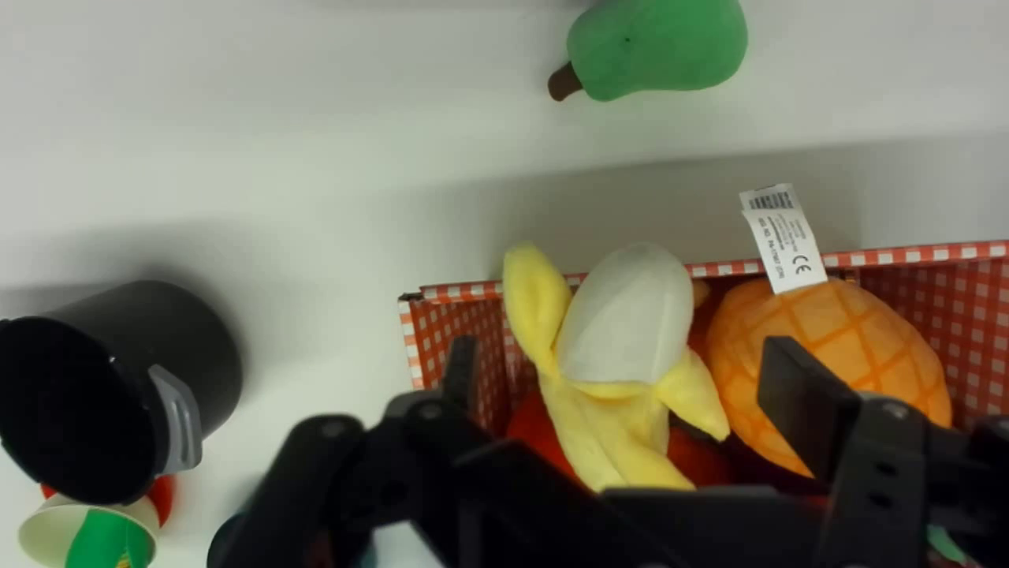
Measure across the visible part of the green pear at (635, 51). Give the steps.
Real size: about 8.7 cm
Opposite edges: (566, 51), (746, 51)
Apparent size = 746 - 566 = 180 px
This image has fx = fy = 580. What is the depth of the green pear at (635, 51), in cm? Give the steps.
Distance from the camera = focal length * real size / apparent size = 580 * 8.7 / 180 = 28.0 cm
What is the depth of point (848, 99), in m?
0.317
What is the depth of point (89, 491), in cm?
33.3
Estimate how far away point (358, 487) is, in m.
0.106
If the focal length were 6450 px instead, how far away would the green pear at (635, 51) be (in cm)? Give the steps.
Distance from the camera = focal length * real size / apparent size = 6450 * 8.7 / 180 = 311.7 cm
